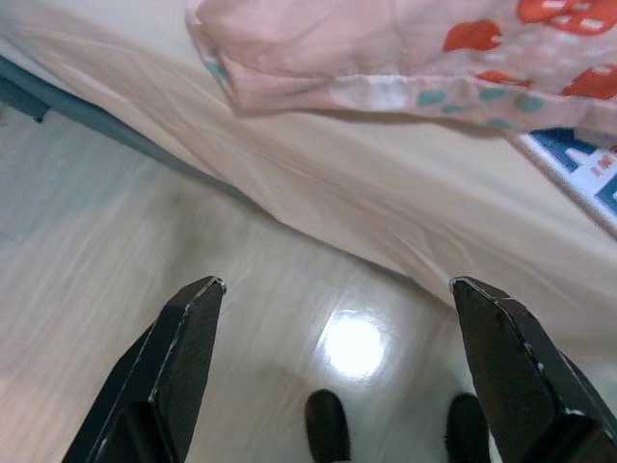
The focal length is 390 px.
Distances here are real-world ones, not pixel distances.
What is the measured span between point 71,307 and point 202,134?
1.525 feet

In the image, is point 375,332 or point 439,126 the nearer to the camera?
point 439,126

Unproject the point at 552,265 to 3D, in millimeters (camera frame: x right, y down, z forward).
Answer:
(181, 26, 295)

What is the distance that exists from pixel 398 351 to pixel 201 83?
523 mm

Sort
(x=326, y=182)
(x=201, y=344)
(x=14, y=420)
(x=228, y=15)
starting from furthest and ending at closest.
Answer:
(x=14, y=420) → (x=326, y=182) → (x=228, y=15) → (x=201, y=344)

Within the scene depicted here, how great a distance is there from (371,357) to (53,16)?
60.1cm

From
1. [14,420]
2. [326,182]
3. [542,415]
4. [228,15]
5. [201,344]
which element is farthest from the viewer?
[14,420]

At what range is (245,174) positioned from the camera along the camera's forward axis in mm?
409

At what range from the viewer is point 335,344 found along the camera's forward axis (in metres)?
0.66

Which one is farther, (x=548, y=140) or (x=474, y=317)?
(x=548, y=140)

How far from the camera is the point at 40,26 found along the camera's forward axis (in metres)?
0.35

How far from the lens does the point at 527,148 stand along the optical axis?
25.5 centimetres

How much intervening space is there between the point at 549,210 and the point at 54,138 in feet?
2.63

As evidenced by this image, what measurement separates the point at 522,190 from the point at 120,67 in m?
0.34

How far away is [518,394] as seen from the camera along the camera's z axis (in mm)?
77

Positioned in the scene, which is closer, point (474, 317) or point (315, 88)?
point (474, 317)

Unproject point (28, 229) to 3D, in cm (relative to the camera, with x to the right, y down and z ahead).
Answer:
(-49.8, -0.3, 68.1)

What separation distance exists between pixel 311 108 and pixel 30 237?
0.64 metres

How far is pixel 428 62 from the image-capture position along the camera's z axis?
0.23 m

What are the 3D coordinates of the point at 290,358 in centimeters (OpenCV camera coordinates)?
(-3.7, 21.0, 64.6)

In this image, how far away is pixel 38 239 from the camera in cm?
67.8

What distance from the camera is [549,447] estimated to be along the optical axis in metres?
0.07

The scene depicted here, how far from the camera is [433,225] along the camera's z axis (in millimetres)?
323
